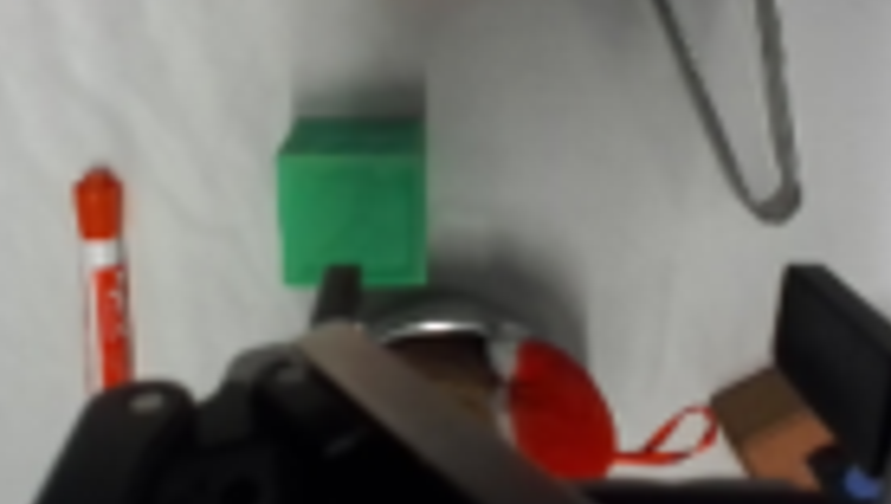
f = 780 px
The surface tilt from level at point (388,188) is 1 degree.
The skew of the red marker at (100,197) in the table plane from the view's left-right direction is 88 degrees.
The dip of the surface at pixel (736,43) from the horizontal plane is 0 degrees.
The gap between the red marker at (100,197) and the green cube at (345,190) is 3 inches.
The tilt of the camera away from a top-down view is 22 degrees.
